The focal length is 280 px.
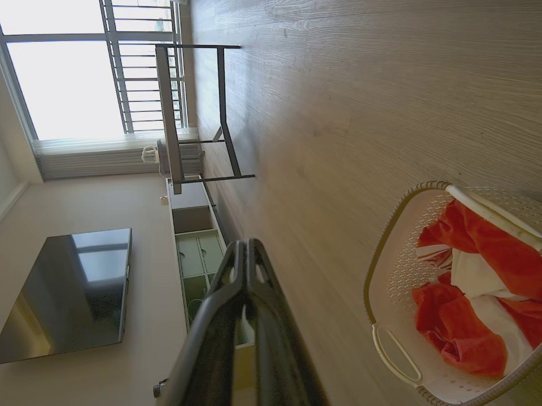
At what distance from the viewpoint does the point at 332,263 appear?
0.935 m

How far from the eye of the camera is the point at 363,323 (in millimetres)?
807

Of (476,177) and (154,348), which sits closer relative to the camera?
(476,177)

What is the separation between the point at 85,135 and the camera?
3.317m

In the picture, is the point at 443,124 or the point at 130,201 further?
the point at 130,201

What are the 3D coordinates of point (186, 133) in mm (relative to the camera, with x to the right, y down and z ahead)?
(-1109, -918, 3568)

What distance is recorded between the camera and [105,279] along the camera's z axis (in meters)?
1.879

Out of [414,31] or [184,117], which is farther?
[184,117]

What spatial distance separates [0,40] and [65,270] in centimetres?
261.3

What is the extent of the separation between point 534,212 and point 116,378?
6.028ft

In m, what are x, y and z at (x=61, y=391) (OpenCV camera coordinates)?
(-1.093, 0.993, 1.322)

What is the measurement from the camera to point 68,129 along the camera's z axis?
320.3 cm

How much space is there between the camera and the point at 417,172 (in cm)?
58.8

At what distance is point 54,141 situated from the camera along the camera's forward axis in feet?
10.439

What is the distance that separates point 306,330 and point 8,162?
3.706 meters

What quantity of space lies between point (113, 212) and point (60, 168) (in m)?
1.214

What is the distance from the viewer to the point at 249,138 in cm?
166.3

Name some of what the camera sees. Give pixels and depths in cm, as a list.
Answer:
- dark flat television (68, 294): 173.4 cm
- dark-framed table (167, 113): 128.4 cm
- low cabinet (199, 253): 184.4 cm
